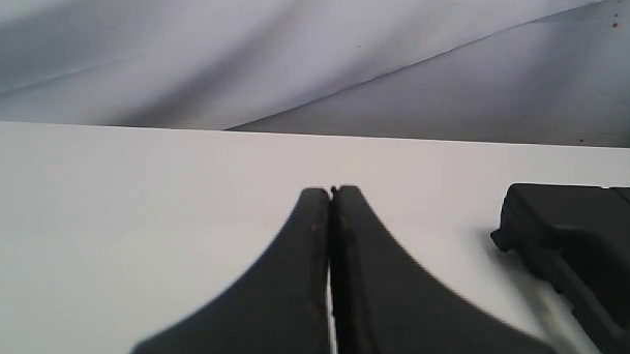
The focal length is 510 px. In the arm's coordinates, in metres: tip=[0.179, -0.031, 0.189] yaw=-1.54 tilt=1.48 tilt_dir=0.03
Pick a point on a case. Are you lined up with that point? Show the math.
Case: at (587, 235)
Spot straight below the gripper: below the image
Gap right in the image ≈ 0.240 m
Gap up in the image ≈ 0.256 m
Image right, in the arm's axes = (cos(yaw), sin(yaw)) = (cos(-1.54), sin(-1.54)) = (0.031, -1.000)
Image up, in the arm's axes = (-sin(yaw), cos(yaw)) = (1.000, 0.031)
Move = gap right × image right + gap up × image up = 0.240 × (0.031, -1.000) + 0.256 × (1.000, 0.031) = (0.263, -0.232) m
Target = tip + move = (0.179, -0.031) + (0.263, -0.232) = (0.442, -0.263) m
Length of the move = √(0.263² + (-0.232)²) = 0.351 m
Lined up (within 0.02 m)? 0.351 ≥ 0.02, so no
